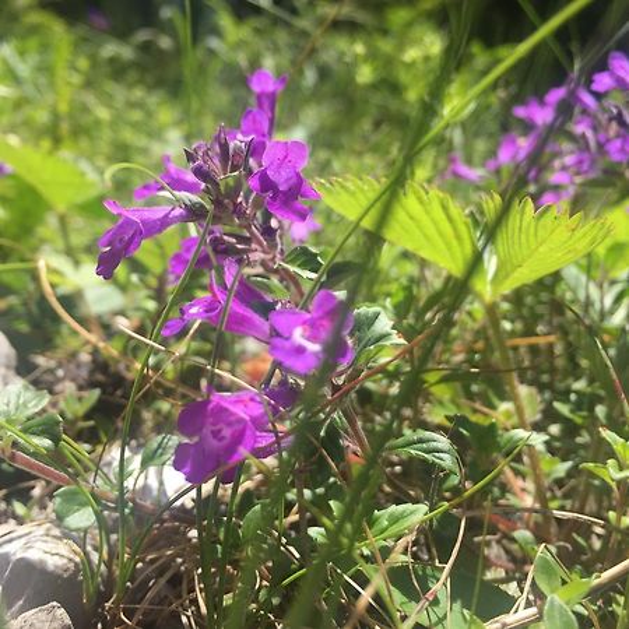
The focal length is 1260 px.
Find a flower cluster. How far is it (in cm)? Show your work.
Location: (231, 260)
Opposite edges: (250, 76), (250, 453)
Span in pixels = 453 − 76 = 377 px
Real span ≈ 5.6 cm
Distance from the camera = focal length × real span / span in pixels = 1260 × 5.6 / 377 = 18.7 cm
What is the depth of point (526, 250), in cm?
20.6
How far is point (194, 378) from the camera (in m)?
0.247
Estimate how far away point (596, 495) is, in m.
0.218
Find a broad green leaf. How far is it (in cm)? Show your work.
Location: (408, 220)
Opposite edges: (320, 182), (475, 249)
Span in pixels = √((475 − 320)² + (249 − 182)²) = 169 px
Real span ≈ 2.8 cm
Distance from the camera = focal length × real span / span in pixels = 1260 × 2.8 / 169 = 20.9 cm
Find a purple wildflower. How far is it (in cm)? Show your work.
Location: (224, 432)
Opposite edges: (174, 461), (278, 404)
Span in pixels = √((278 − 174)² + (461 − 404)²) = 119 px
Real span ≈ 1.6 cm
Distance from the camera = focal length × real span / span in pixels = 1260 × 1.6 / 119 = 16.9 cm
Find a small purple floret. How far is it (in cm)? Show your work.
Location: (311, 336)
Opposite edges: (271, 355), (350, 313)
Span in pixels = √((350 − 271)² + (355 − 313)²) = 89 px
Real span ≈ 1.2 cm
Distance from the camera = focal length × real span / span in pixels = 1260 × 1.2 / 89 = 17.0 cm
